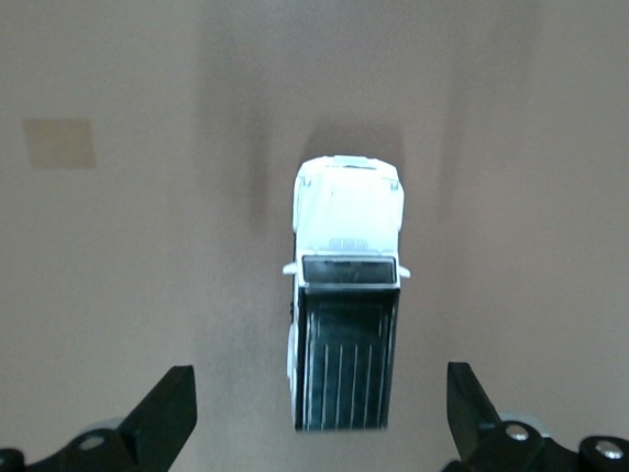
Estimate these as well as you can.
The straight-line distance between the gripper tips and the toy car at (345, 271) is 4 cm.
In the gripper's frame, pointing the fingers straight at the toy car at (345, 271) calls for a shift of 1 cm to the right and 4 cm up.
